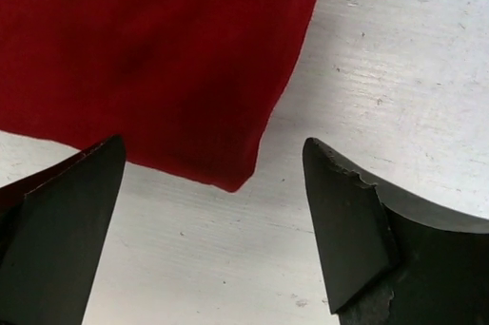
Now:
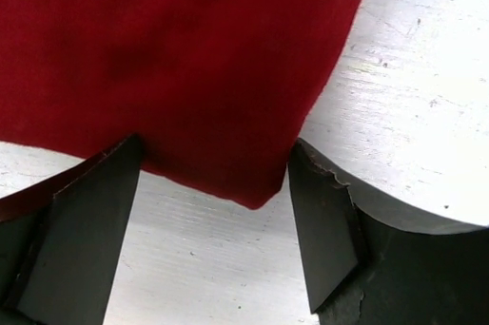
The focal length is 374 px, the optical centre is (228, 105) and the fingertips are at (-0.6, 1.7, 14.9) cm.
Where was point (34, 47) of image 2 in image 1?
[49, 57]
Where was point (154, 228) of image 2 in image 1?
[148, 211]
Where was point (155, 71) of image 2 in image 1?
[148, 76]
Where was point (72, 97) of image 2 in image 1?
[79, 98]
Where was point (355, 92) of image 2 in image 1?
[314, 92]
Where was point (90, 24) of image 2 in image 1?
[94, 37]
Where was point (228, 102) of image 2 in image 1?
[209, 101]
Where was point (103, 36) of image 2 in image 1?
[105, 47]
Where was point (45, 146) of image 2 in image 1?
[55, 140]
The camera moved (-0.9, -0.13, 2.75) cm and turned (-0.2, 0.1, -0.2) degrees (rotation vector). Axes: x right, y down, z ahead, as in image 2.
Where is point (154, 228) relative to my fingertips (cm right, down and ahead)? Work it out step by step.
In image 1: (148, 211)
Lens distortion: small
Without the rotation = (148, 211) rotated by (0.2, -0.1, 0.2) degrees = (147, 209)
Disparity in y = 209 - 228 = -19 px
Pixels from centre = 209 - 105 = 104 px
Depth = (focal length * move down - pixels from centre * move ahead) / disparity = (374 * (-0.13) - 104 * 2.75) / (-19) = (-48.62 - 286) / (-19) = -334.62 / (-19) = 17.6 cm
Right of the camera = (x - centre x) * depth / focal length = (154 - 228) * 17.6 / 374 = -3.5 cm
Down from the camera = (y - centre y) * depth / focal length = (228 - 105) * 17.6 / 374 = 5.8 cm
From the fingertips = (right, down, depth) - fingertips = (-3.5, 5.8, 17.6) - (-0.6, 1.7, 14.9) = (-2.9, 4.1, 2.7) cm
If I closed now, would that point be between the fingertips? no
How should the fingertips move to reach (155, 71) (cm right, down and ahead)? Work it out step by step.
In image 1: (148, 76)
Lens distortion: small
Without the rotation = (148, 76) rotated by (0.2, -0.1, 0.2) degrees = (147, 74)
Disparity in x = 147 - 155 = -8 px, too small to triangulate
Depth by eye: about 13.4 cm
Right of the camera = (x - centre x) * depth / focal length = (155 - 228) * 13.4 / 374 = -2.6 cm
Down from the camera = (y - centre y) * depth / focal length = (71 - 105) * 13.4 / 374 = -1.2 cm
From the fingertips = (right, down, depth) - fingertips = (-2.6, -1.2, 13.4) - (-0.6, 1.7, 14.9) = (-2.0, -2.9, -1.5) cm
If I closed now, would that point be between the fingertips? no
